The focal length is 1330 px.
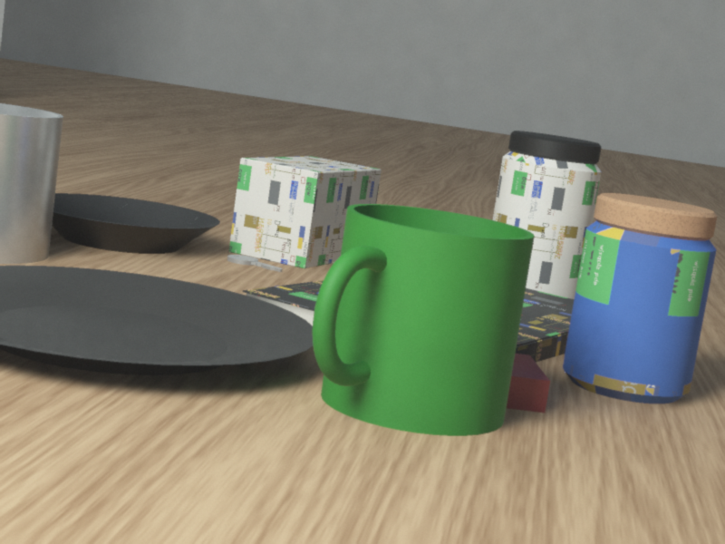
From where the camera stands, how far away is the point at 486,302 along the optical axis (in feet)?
1.94

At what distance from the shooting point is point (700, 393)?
0.76m

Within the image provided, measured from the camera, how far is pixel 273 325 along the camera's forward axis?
714 millimetres

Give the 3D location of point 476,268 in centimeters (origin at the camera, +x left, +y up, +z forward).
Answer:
(-5.0, 0.1, 58.6)

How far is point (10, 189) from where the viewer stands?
0.83 meters

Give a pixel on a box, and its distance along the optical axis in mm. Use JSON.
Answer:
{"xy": [297, 208], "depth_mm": 982}

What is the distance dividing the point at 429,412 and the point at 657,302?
0.560 feet

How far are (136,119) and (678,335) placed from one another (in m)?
1.62

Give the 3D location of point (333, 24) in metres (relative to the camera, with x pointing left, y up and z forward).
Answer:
(0.077, 0.669, 3.599)

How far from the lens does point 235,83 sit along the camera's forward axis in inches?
144.17

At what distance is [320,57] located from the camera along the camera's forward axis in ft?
11.87

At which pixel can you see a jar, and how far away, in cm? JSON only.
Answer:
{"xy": [641, 298], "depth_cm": 70.0}

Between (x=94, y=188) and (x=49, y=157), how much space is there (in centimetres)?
41.7

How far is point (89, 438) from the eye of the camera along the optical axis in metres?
0.52

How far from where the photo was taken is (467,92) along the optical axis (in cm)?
357.3

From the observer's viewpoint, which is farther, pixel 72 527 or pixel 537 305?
pixel 537 305

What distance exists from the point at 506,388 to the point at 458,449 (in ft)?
0.17

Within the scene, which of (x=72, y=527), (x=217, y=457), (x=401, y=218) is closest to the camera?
(x=72, y=527)
